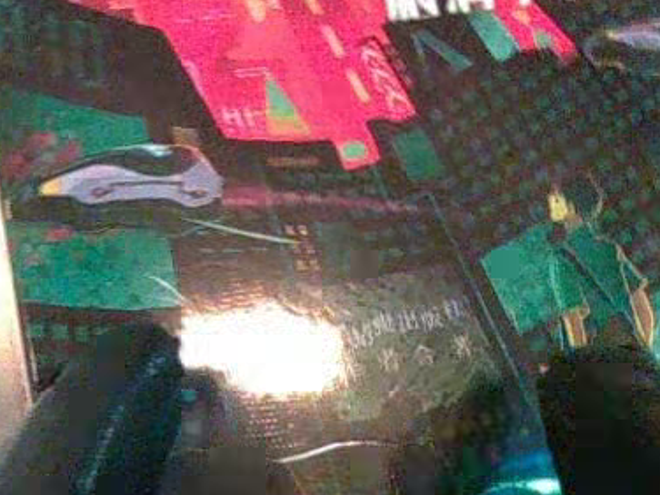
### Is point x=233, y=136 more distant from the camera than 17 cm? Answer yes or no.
No.

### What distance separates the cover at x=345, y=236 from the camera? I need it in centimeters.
11.3 cm.

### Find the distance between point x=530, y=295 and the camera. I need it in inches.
4.7 in.

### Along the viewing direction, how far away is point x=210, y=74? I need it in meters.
0.112 m.

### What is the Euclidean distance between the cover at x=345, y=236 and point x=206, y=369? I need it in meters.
0.030 m.

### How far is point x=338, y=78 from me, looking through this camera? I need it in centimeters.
11.9 cm.

